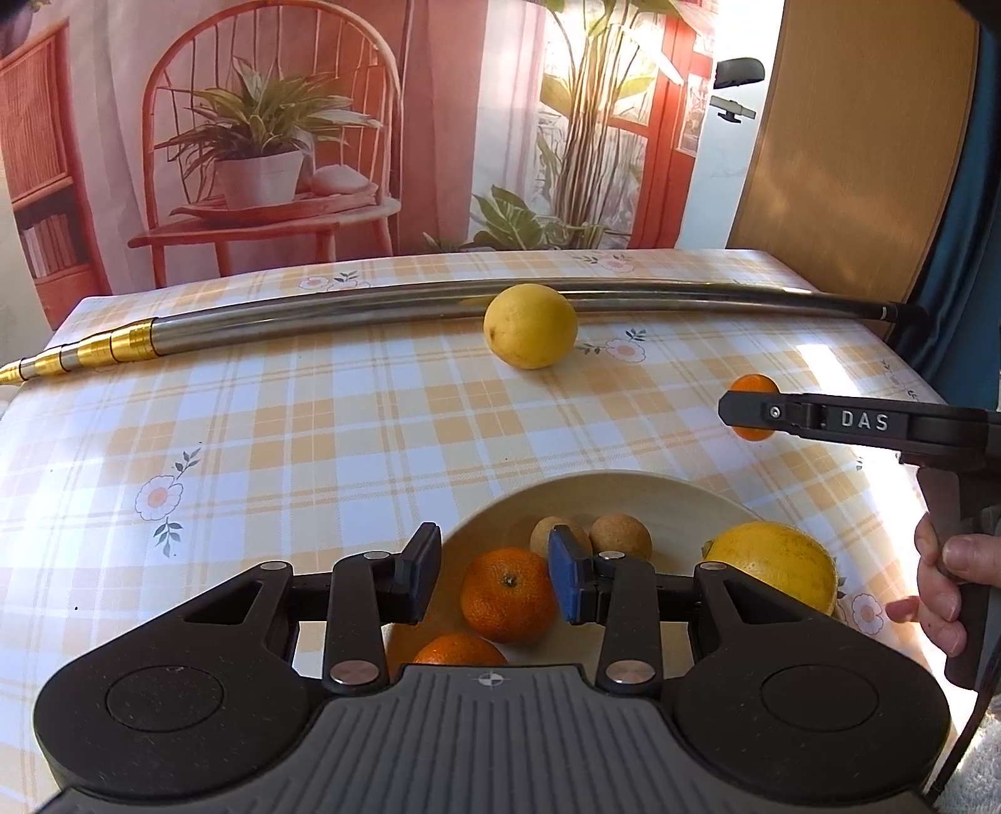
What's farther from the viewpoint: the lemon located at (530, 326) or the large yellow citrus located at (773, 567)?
It would be the lemon.
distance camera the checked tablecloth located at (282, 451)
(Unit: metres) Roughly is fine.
Roughly 0.24 metres.
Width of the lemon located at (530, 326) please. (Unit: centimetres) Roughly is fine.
Around 6 centimetres across.
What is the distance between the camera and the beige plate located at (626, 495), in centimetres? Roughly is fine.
Depth: 21 centimetres.
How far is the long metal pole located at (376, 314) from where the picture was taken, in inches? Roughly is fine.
Around 13 inches.
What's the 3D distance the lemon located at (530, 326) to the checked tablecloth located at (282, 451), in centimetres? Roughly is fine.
I get 16 centimetres.
